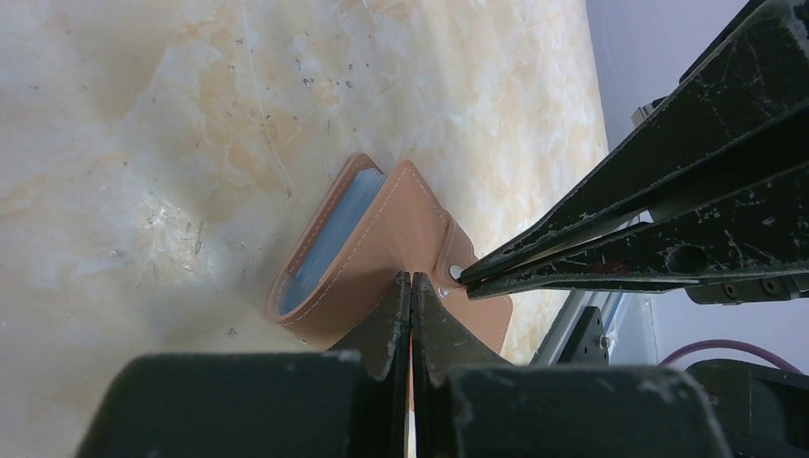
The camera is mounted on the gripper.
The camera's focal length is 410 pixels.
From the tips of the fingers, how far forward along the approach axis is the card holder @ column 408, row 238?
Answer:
1.4 cm.
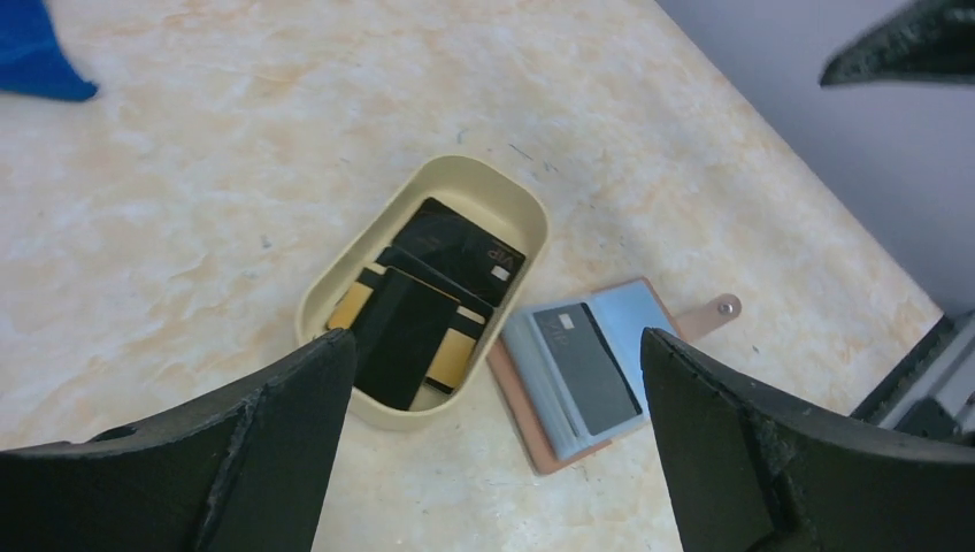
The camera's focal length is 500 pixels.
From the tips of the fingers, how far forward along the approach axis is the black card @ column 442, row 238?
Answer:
16.7 cm.
